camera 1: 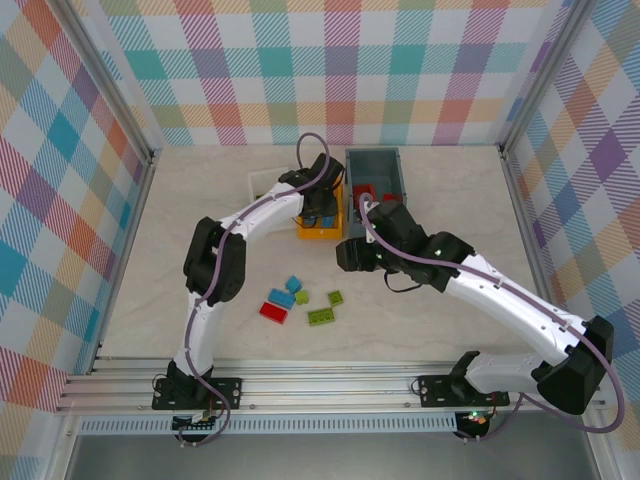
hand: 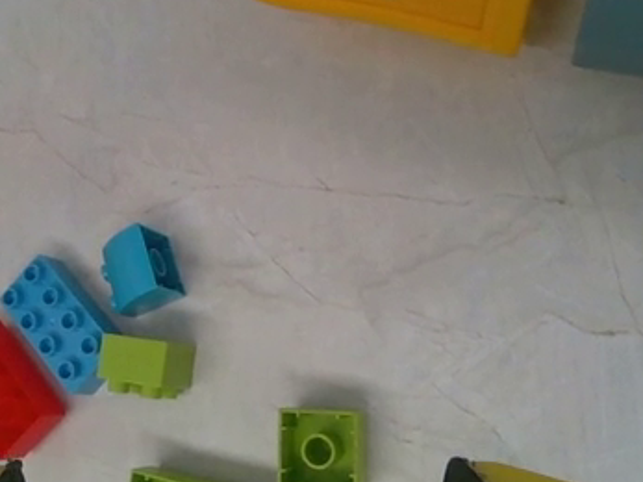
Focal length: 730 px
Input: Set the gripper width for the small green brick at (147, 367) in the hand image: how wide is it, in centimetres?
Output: Looks like 2.4 cm.
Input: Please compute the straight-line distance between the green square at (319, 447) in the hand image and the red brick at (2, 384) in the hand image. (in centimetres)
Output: Looks like 15.2 cm.
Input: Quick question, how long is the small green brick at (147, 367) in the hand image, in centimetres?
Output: That's around 4.1 cm.
